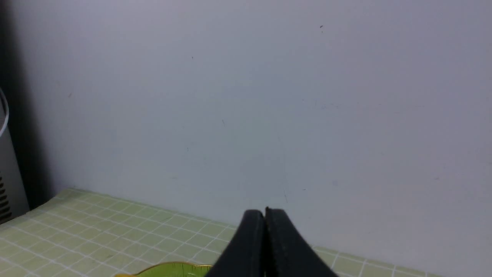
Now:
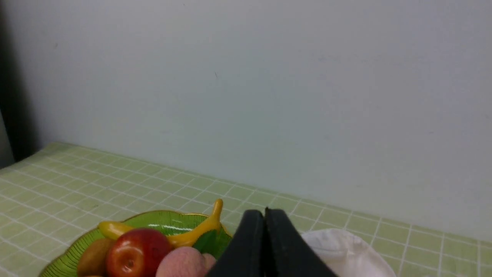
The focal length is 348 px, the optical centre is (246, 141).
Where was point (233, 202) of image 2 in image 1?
hidden
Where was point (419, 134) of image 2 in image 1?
[428, 183]
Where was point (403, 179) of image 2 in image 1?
[414, 227]
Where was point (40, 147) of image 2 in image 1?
[54, 193]
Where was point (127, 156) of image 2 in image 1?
[139, 202]
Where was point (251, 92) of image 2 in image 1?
[261, 142]
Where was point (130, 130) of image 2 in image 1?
[143, 177]
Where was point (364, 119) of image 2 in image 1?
[373, 168]
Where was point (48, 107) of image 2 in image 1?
[63, 155]
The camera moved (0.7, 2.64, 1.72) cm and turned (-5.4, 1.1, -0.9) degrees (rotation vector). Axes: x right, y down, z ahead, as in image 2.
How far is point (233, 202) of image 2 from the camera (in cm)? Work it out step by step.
In image 1: hidden, so can't triangulate
Depth ≈ 62.6 cm
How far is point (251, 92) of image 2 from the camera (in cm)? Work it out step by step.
In image 1: (261, 142)
Lens distortion: small
Corrected for the turn = (261, 142) rotated by (5.4, -1.1, 0.9) degrees = (255, 109)
Shift in y = 109 - 92 = 17 px
Pixels from centre = 109 - 141 = -32 px
Depth = (focal length × move down - pixels from centre × move ahead) / shift = (348 × 2.64 - (-32) × 1.72) / 17 = (918.72 - (-55.04)) / 17 = 973.76 / 17 = 57.3 cm
